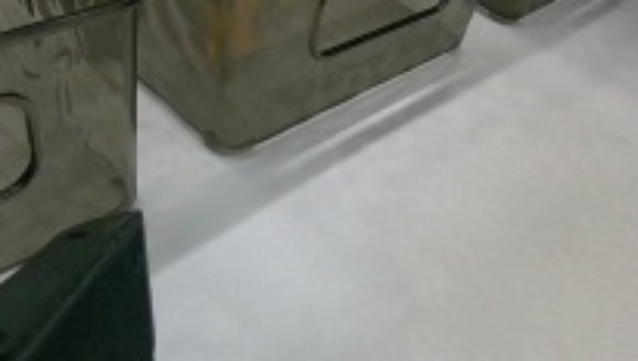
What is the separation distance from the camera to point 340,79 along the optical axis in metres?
0.263

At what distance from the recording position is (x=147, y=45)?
9.67 inches

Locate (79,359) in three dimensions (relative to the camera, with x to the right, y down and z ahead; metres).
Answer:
(-0.027, 0.020, 0.077)

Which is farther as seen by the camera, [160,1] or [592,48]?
[592,48]

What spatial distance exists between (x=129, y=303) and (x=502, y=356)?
0.142 meters

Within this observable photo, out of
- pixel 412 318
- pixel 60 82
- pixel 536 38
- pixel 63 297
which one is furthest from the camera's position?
pixel 536 38

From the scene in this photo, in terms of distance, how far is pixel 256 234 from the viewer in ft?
0.724

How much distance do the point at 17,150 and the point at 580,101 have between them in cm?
24.1

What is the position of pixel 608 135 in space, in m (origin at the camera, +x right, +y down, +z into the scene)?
(0.131, -0.020, 0.300)

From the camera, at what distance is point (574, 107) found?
31.1 centimetres

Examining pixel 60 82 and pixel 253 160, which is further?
pixel 253 160

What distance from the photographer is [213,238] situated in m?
0.216

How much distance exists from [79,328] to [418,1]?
0.293 meters

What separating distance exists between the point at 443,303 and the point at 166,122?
4.69 inches

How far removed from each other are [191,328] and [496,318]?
0.312ft

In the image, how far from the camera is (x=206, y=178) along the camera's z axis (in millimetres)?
234

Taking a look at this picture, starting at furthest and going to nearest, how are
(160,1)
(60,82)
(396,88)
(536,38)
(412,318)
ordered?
(536,38) → (396,88) → (160,1) → (412,318) → (60,82)

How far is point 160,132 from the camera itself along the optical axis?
24.7 centimetres

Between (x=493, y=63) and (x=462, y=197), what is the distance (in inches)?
4.02

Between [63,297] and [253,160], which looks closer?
[63,297]

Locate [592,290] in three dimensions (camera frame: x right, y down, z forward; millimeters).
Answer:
(95, 38, 229)

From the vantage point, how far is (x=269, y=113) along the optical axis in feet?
0.797

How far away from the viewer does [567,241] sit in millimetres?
244
